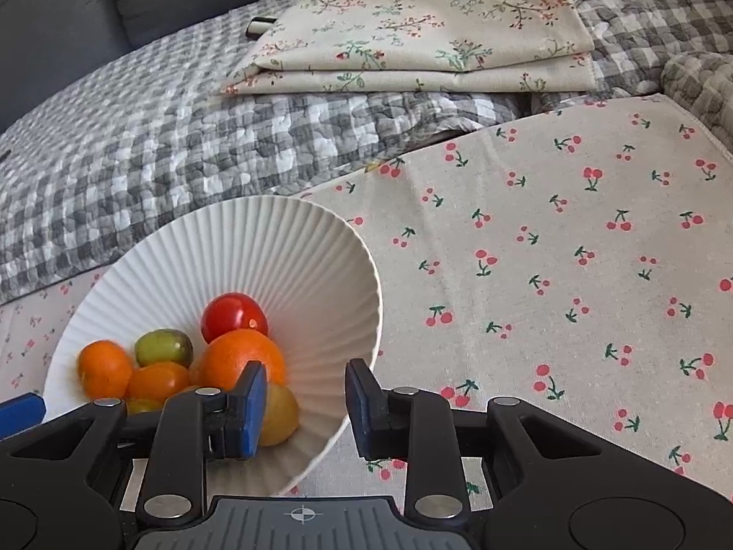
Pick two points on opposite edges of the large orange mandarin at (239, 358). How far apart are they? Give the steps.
True span ≈ 3.9 cm
Opposite edges: (199, 363), (282, 354)
Apparent span = √((282 - 199)² + (363 - 354)²) = 83 px
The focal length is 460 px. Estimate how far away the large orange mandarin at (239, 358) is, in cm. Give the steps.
Depth = focal length × true span / apparent span = 460 × 3.9 / 83 = 21.6 cm
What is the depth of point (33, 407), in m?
0.201
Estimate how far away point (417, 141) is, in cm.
29.4
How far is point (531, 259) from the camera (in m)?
0.228
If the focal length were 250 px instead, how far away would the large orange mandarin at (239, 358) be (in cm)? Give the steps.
Depth = focal length × true span / apparent span = 250 × 3.9 / 83 = 11.7 cm
